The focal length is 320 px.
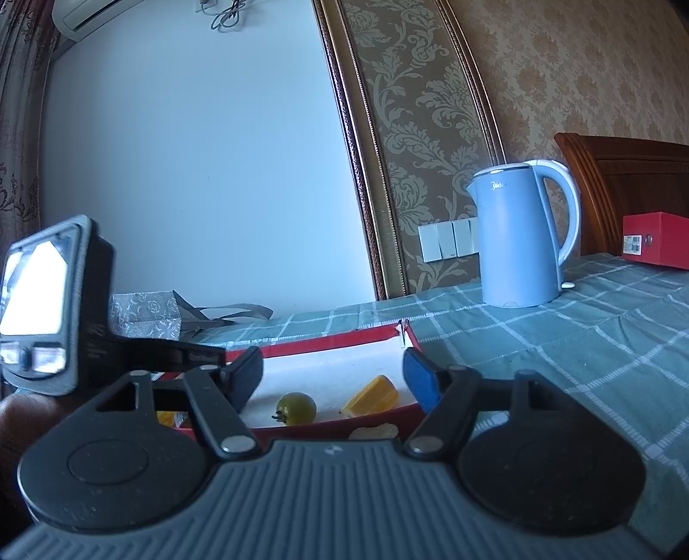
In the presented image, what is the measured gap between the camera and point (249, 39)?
78.9cm

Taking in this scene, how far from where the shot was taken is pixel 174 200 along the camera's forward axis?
2.876ft

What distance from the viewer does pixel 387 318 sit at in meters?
0.554

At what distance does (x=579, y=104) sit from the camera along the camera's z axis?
724 millimetres

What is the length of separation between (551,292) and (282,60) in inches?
35.56

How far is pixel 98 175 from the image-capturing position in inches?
34.87

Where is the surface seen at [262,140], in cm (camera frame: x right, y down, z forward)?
(-19.3, -37.1, 82.7)

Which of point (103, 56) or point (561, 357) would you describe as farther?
point (103, 56)

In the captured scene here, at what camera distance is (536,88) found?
0.734 m

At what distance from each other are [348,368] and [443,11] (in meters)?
1.004

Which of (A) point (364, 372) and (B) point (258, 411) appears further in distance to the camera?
(A) point (364, 372)

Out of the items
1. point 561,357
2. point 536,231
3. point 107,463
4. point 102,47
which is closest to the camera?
point 107,463

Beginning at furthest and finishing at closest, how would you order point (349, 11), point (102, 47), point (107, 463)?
point (102, 47)
point (349, 11)
point (107, 463)

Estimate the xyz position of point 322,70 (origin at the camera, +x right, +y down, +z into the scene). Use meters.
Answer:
(-0.027, -0.576, 0.779)

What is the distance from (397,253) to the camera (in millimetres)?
766

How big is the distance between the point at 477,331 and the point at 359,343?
0.541 ft

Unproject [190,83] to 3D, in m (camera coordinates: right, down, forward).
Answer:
(-0.453, -0.608, 0.823)

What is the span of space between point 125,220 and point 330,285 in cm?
71.1

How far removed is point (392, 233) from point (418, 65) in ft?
1.563

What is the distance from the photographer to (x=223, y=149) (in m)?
0.843

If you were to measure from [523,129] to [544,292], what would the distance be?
59.8cm

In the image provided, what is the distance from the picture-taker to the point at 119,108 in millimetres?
851

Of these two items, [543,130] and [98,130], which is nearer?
[543,130]
